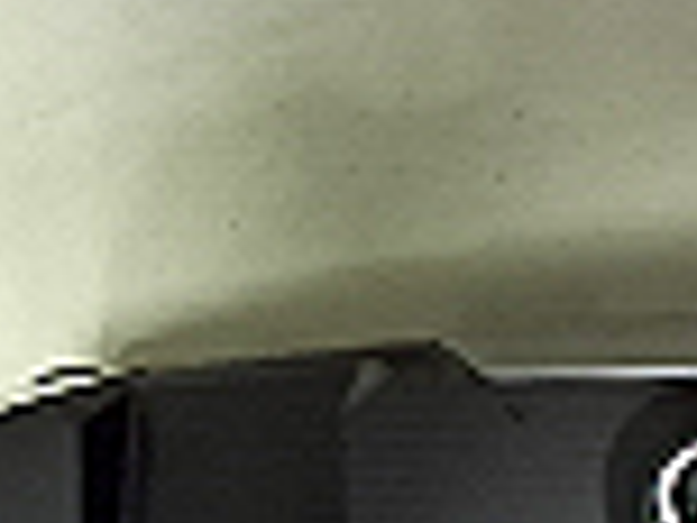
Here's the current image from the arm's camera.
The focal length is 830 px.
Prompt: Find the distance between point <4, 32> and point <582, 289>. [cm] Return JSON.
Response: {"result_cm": 69.2}

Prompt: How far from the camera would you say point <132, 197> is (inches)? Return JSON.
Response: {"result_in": 32.9}

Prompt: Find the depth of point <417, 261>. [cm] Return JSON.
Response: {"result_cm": 70.8}

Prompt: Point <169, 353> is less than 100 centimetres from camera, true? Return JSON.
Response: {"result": true}

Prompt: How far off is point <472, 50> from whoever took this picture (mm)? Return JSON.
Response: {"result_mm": 703}

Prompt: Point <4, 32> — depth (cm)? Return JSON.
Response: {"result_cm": 92.2}

